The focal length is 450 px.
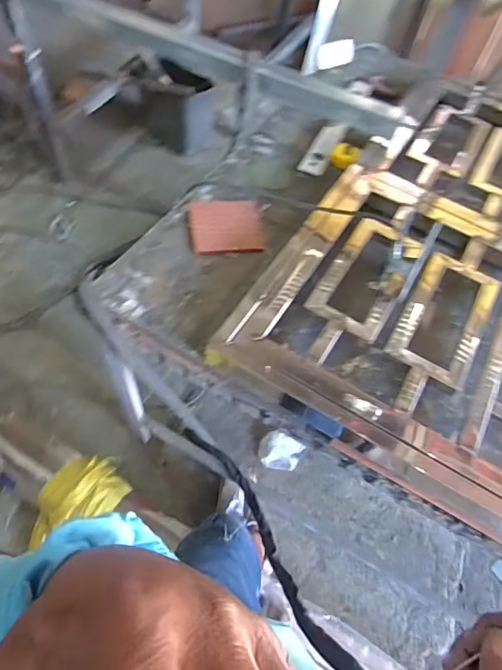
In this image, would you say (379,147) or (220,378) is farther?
(379,147)

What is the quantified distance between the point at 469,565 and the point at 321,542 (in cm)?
42.2

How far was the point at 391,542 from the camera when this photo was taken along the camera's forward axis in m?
1.25

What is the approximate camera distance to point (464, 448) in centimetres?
64.5

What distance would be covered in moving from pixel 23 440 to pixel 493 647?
1132 millimetres

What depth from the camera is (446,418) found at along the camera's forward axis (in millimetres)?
726

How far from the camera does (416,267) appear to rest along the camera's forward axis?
745mm

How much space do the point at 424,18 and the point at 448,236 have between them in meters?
1.53

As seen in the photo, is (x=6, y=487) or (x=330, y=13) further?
(x=330, y=13)

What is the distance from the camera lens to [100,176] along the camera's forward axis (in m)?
1.84

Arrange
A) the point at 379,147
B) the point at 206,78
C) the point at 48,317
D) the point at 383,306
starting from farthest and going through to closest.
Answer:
the point at 206,78 > the point at 48,317 > the point at 379,147 > the point at 383,306

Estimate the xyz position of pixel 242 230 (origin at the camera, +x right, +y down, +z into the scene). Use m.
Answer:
(-0.017, -0.206, 0.884)

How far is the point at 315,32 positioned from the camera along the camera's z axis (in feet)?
6.97

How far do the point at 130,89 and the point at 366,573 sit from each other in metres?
1.91

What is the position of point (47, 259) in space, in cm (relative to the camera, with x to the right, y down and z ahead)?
(-71.7, -26.7, 157.6)

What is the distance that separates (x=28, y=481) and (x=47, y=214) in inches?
38.77

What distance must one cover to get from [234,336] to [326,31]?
2006 mm

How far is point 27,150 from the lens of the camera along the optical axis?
1715 millimetres

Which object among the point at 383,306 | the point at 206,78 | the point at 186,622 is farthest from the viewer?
the point at 206,78

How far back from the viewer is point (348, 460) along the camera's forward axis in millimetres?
703

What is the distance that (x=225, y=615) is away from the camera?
0.459ft

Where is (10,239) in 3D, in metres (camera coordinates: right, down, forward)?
(-0.858, -0.340, 1.593)

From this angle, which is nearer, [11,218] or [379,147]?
[379,147]
